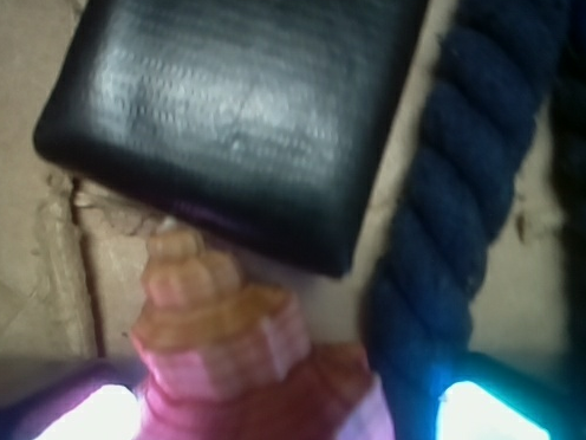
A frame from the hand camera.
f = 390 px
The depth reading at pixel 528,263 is 2.7 in.
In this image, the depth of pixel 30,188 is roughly 2.5 in.
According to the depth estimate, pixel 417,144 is 2.7 in from the camera.
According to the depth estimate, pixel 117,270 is 2.5 in from the camera.
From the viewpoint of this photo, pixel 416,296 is 2.5 in away.
